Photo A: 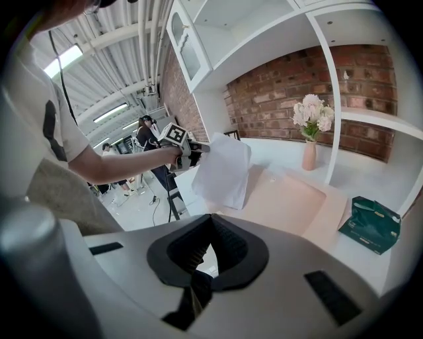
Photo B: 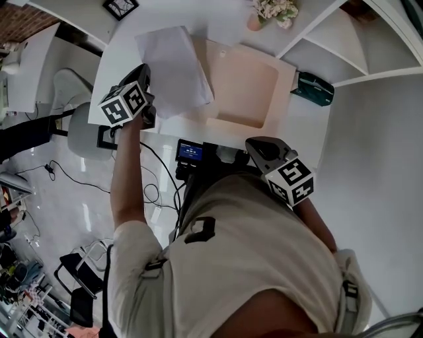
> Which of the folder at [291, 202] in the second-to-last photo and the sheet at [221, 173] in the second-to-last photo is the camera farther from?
The sheet.
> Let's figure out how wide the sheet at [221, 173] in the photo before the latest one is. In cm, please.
20.7 cm.
